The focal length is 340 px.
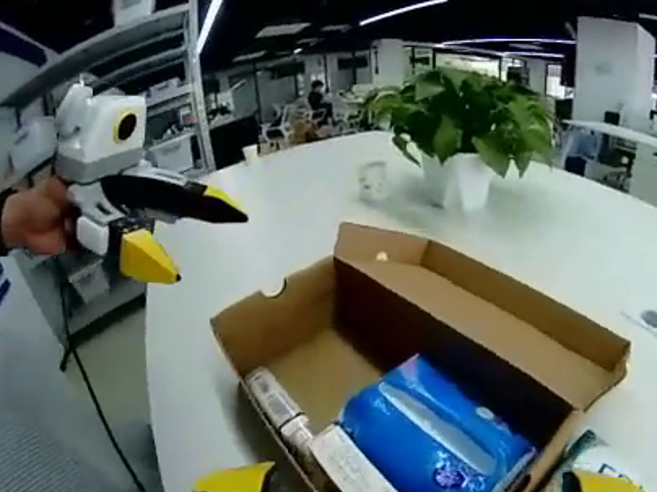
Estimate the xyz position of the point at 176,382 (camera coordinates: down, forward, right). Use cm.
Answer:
(15.3, 37.3, -19.8)

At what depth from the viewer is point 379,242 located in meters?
0.418

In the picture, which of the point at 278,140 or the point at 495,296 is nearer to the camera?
the point at 495,296

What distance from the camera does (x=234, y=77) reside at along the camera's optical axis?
5.598m

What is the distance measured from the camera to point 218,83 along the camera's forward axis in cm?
554.2

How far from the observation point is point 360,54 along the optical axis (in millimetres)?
5975

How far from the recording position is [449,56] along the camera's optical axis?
585.1 centimetres

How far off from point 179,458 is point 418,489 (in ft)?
0.800

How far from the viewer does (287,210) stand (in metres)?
0.820

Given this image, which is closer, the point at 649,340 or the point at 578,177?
the point at 649,340

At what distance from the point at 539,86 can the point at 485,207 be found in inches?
239.72

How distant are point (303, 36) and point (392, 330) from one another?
666.3 cm

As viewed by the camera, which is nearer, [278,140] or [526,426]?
[526,426]

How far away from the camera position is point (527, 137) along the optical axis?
0.531 m

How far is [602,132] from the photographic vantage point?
2.444 metres

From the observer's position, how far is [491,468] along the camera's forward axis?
0.533 feet

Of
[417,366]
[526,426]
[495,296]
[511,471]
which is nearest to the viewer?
[511,471]

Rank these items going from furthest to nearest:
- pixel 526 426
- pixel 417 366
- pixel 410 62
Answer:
1. pixel 410 62
2. pixel 417 366
3. pixel 526 426

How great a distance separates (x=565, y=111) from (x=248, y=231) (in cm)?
556.7

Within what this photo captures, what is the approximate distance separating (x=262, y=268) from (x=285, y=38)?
20.809 feet

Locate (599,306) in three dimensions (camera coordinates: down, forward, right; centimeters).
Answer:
(6.8, 34.4, 35.4)

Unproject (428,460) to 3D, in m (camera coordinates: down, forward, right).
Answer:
(0.134, 0.177, 0.057)

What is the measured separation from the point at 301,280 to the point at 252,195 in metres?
0.688
